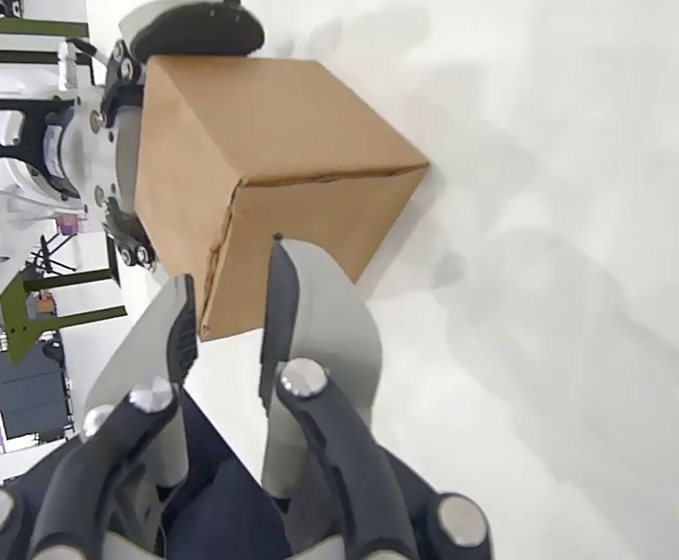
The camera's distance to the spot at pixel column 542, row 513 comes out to 165 mm.
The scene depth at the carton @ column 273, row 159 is 137 mm.
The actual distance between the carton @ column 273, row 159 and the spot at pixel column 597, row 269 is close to 97 mm.
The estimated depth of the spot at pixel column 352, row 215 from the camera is 166 mm.
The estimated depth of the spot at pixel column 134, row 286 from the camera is 545 mm.
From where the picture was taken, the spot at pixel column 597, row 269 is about 136 mm away.
